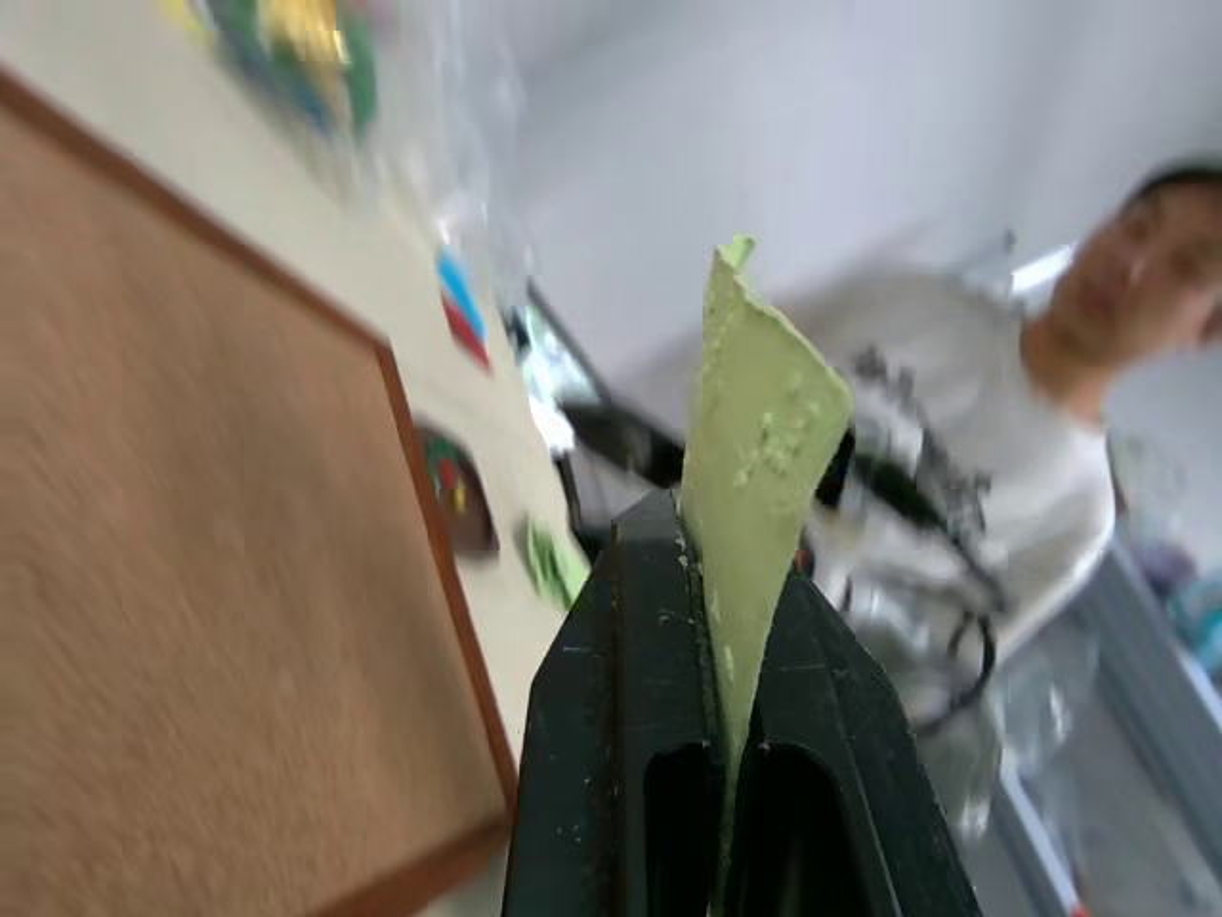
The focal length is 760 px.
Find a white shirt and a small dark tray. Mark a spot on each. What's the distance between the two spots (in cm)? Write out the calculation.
White shirt: at (991, 516), depth ~ 90.9 cm
Small dark tray: at (459, 493), depth ~ 47.5 cm
Gap in the image plane ~ 56.3 cm
Depth gap = 90.9 - 47.5 = 43.4 cm
Total distance = sqrt(gap in the image plane**2 + depth gap**2) = sqrt(56.3**2 + 43.4**2) = 71.1 cm
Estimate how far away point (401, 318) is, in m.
0.53
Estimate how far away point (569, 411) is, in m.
0.31
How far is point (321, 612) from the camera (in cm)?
28.9
